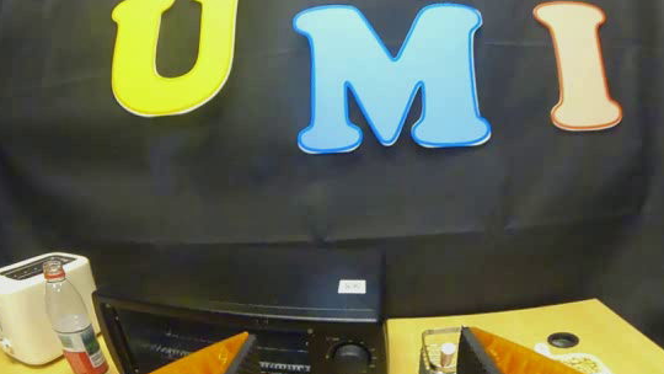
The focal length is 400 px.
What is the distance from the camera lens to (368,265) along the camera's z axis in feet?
1.608

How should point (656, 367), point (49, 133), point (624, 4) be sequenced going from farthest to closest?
1. point (49, 133)
2. point (624, 4)
3. point (656, 367)

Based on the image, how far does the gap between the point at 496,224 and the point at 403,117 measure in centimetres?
27.1

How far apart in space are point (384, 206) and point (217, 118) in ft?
1.173

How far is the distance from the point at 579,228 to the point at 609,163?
0.501 feet

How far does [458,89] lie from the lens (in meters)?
0.636

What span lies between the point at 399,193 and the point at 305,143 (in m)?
0.192

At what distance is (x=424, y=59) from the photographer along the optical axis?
2.094 feet

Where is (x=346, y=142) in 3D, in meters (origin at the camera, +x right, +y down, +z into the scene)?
(0.024, -0.088, 0.676)

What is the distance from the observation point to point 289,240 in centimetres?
71.3

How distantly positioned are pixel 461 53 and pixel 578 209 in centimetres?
39.2

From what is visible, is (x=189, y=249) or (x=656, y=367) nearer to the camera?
(x=656, y=367)

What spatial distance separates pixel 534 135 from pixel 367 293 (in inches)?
18.03

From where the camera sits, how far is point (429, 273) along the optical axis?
2.241 ft

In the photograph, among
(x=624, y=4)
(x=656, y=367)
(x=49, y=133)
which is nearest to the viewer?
(x=656, y=367)

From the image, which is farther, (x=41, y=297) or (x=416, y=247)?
(x=416, y=247)

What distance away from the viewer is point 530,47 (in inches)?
24.00

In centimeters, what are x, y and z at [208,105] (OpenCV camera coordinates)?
(-23.5, -17.3, 70.4)

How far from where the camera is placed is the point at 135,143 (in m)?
0.732

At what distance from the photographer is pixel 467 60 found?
628 mm

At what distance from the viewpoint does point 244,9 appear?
670mm

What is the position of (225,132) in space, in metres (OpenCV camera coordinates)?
(-0.198, -0.114, 0.706)

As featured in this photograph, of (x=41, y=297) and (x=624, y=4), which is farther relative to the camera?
(x=624, y=4)
